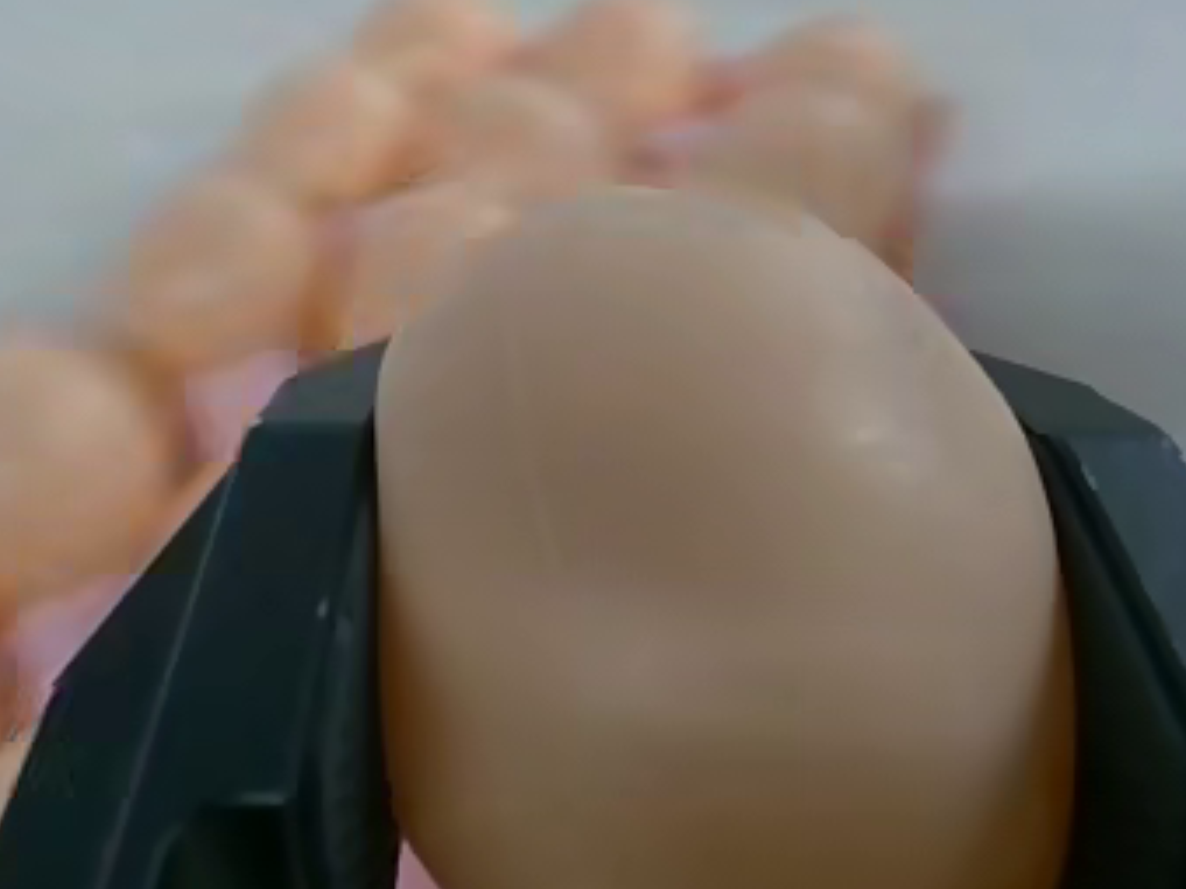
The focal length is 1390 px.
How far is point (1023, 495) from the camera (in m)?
0.072
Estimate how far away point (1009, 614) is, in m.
0.068
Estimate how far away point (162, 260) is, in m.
0.254
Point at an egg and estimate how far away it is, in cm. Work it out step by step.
Pixel: (729, 698)
Opposite edges: (382, 651), (1064, 631)
Apparent size = √((1064 − 382)² + (651 − 631)²) = 682 px
True size ≈ 3.5 cm
Distance = focal length × true size / apparent size = 1390 × 3.5 / 682 = 7.1 cm
